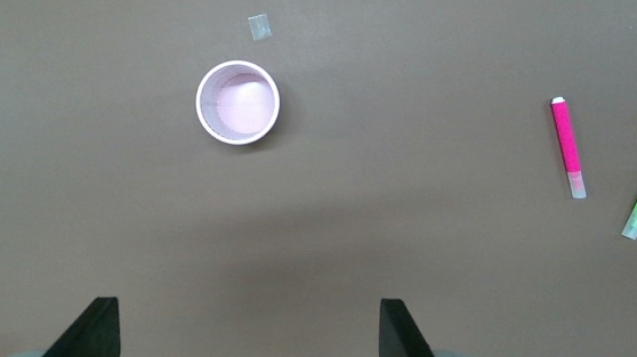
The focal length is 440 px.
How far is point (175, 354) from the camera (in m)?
0.599
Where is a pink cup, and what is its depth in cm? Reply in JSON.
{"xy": [238, 102], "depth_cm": 54.5}
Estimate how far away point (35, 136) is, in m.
0.577
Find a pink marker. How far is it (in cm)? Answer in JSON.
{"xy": [567, 145], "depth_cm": 55.1}
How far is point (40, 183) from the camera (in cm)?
58.3
